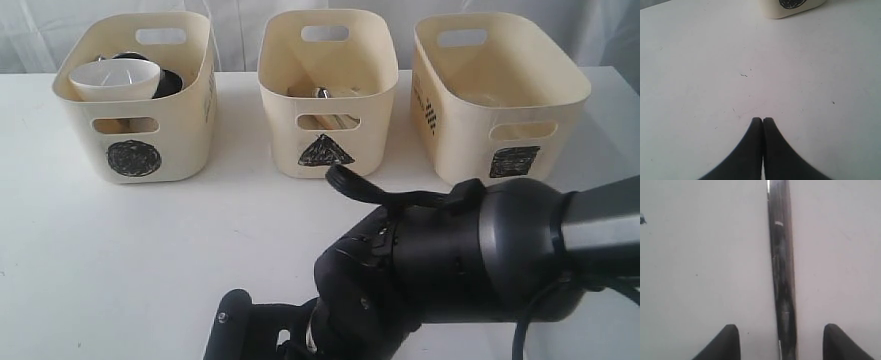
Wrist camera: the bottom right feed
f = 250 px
Find the offset of the steel utensil near 782,271 from the fingertip point, expressed in the gripper frame. Report lengths in meters. Number only. Use signs: + is left and up and forward.
Answer: -0.003, 0.034, 0.030
